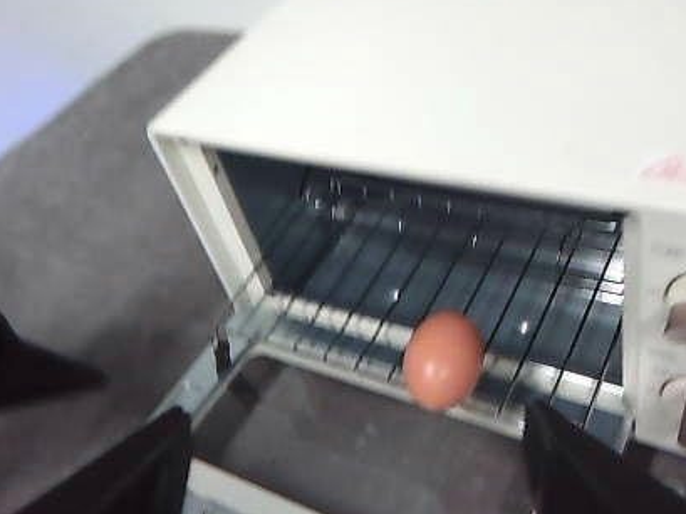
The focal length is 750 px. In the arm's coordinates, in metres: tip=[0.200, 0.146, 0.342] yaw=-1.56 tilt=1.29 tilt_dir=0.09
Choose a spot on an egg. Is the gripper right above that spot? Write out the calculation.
Egg: at (441, 356)
Going straight down, the gripper lands: below the picture
Error right in the picture: about -0.010 m
Error up in the picture: about 0.218 m
Picture right, in the arm's axes = (cos(yaw), sin(yaw)) = (cos(-1.56), sin(-1.56)) = (0.011, -1.000)
Picture up, in the arm's axes = (-sin(yaw), cos(yaw)) = (1.000, 0.011)
Move = error right * picture right + error up * picture up = -0.010 * (0.011, -1.000) + 0.218 * (1.000, 0.011) = (0.218, 0.012) m
New position = tip + move = (0.200, 0.146) + (0.218, 0.012) = (0.418, 0.158) m
Length of the move = sqrt(0.218^2 + 0.012^2) = 0.218 m
Lined up (within 0.02 m)? 0.218 >= 0.02, so no
